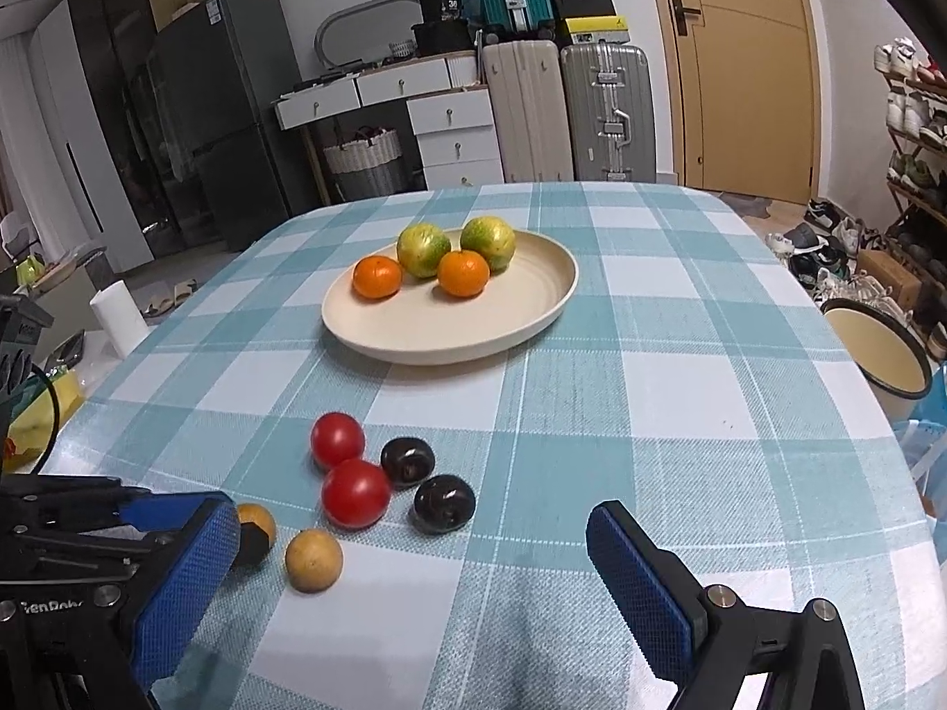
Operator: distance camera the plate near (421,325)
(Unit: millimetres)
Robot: approx. 287 millimetres
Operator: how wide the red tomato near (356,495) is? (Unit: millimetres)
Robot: approx. 28 millimetres
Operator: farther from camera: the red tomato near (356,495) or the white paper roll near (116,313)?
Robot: the white paper roll
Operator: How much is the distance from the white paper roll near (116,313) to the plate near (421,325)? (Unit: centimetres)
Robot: approx. 54.7 centimetres
